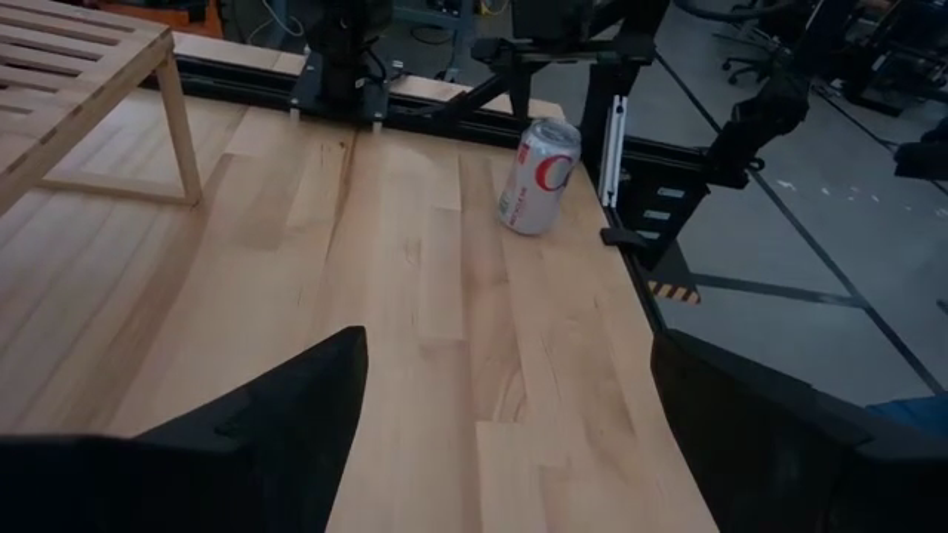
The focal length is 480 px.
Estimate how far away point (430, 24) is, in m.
2.84
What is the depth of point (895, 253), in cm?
269.3
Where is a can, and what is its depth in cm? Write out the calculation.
Position in the image: (551, 141)
Opposite edges: (520, 233), (560, 120)
Size in the image = sqrt((560 - 520)^2 + (233 - 120)^2) = 120 px
Physical size: about 13.1 cm
Depth = focal length * physical size / size in the image = 480 * 13.1 / 120 = 52.4 cm
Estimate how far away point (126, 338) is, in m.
0.36
